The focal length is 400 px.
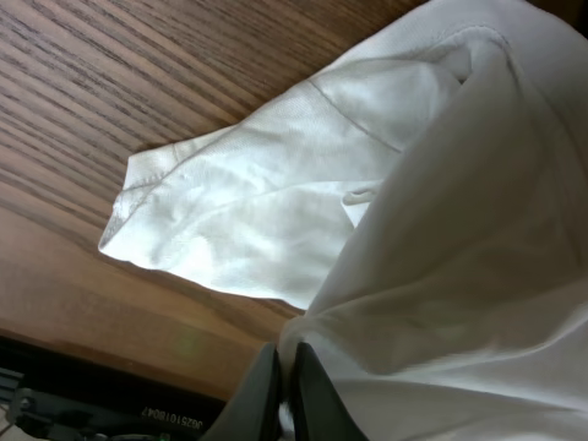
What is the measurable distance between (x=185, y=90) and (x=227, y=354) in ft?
0.587

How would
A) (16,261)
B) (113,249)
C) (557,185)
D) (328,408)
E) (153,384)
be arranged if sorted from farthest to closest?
1. (153,384)
2. (16,261)
3. (113,249)
4. (557,185)
5. (328,408)

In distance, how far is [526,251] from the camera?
6.13 inches

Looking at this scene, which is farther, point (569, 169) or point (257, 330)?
point (257, 330)

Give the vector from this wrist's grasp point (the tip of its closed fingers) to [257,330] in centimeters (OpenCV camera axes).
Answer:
(-2.0, 3.2, 14.4)

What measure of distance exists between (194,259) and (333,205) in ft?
0.220

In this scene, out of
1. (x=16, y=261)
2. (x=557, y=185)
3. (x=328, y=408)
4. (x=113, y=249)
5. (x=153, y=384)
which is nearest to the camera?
(x=328, y=408)

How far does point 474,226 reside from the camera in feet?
0.494

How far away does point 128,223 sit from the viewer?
168mm

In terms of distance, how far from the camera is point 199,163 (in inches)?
5.91

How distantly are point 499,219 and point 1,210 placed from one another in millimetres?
215

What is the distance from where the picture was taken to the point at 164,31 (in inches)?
5.00

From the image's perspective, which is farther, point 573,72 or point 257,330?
point 257,330

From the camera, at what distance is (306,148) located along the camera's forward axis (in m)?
0.142

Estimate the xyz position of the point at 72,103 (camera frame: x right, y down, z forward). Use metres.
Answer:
(-0.081, -0.043, 0.145)

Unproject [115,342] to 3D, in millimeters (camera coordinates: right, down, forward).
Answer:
(-115, 79, 253)

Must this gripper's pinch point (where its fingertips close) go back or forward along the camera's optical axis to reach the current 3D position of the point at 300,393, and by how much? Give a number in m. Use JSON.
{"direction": "back", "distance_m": 0.026}

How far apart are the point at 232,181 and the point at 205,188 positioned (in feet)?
0.037

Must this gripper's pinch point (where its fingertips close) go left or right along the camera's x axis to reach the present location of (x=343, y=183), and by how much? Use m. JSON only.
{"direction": "right", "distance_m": 0.021}

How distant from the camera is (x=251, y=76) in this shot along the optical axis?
136mm

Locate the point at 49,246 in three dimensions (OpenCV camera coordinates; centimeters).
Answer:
(-12.2, 1.3, 19.6)

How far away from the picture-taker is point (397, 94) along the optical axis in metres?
0.130

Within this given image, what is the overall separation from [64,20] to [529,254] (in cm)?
18.6

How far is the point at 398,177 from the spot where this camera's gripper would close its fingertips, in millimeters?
79

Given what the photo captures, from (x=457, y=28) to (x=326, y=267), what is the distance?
103 mm

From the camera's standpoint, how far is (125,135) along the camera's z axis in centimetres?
15.3
